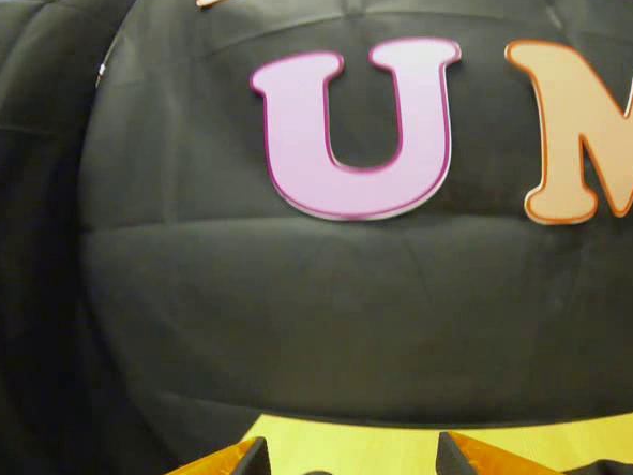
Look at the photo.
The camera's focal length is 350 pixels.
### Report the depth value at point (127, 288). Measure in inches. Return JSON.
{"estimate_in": 22.3}

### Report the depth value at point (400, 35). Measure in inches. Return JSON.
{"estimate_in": 16.0}

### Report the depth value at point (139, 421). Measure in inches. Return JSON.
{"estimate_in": 23.5}

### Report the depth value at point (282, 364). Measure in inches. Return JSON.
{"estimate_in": 19.0}

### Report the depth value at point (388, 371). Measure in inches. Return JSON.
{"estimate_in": 17.2}

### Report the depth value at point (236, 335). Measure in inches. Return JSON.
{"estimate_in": 19.7}

